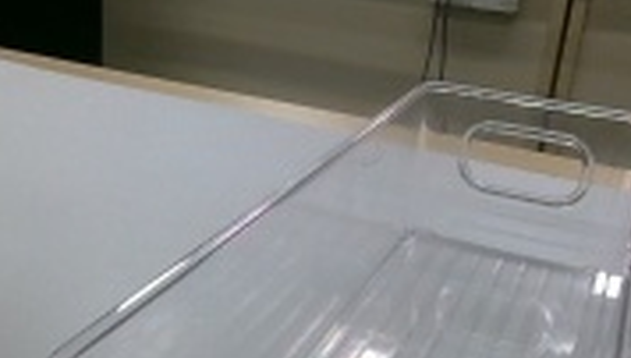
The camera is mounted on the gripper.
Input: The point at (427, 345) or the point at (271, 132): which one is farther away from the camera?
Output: The point at (271, 132)
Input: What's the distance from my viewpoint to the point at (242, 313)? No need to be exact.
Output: About 208 mm
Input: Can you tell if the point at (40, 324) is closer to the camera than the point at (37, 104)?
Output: Yes
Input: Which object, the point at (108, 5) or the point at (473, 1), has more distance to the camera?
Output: The point at (108, 5)
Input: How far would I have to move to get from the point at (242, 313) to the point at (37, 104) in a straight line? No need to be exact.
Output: About 373 mm
